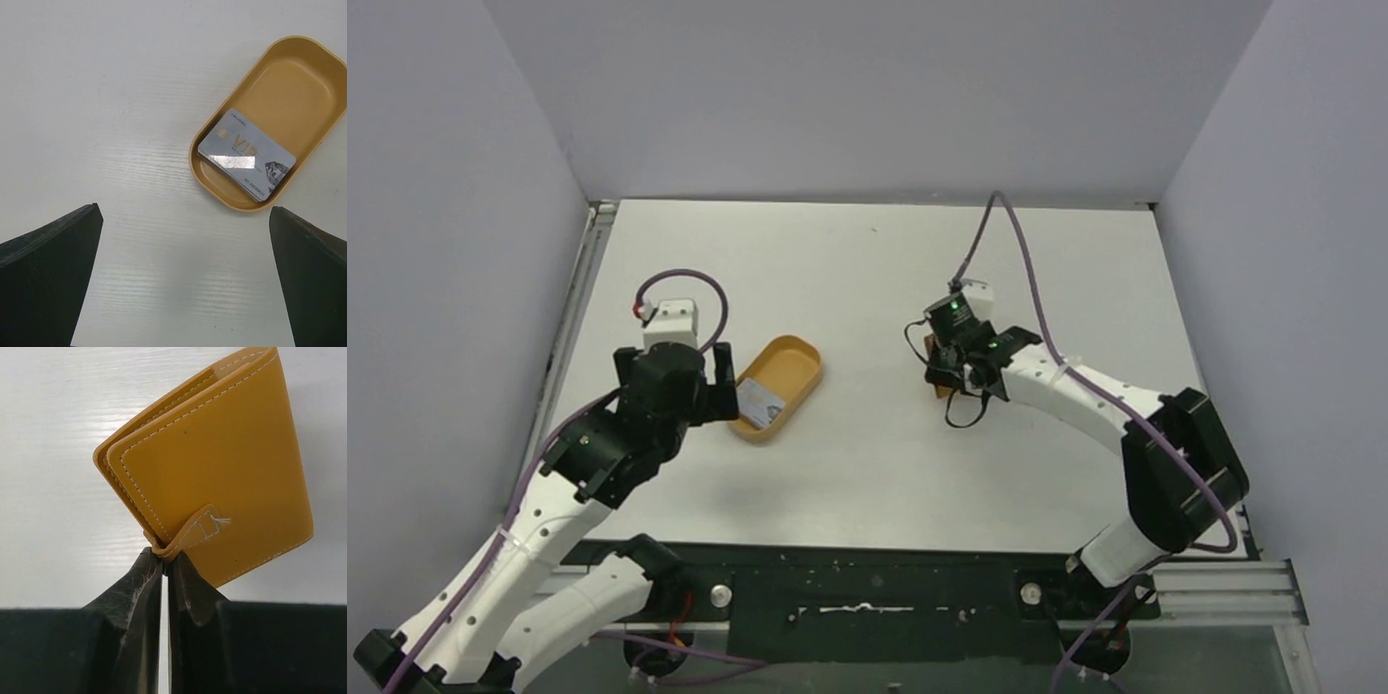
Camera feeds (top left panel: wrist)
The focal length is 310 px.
Q1. Please tell me the depth of the orange oval tray at [312, 72] as seen from the camera. I need it in cm.
A1. about 35.2 centimeters

Q2. What's the physical length of the orange oval tray at [312, 72]? I need it in cm.
A2. about 19.2 centimeters

Q3. Set the gripper width for the orange oval tray at [312, 72]: how wide is it? I need it in cm.
A3. about 10.7 centimeters

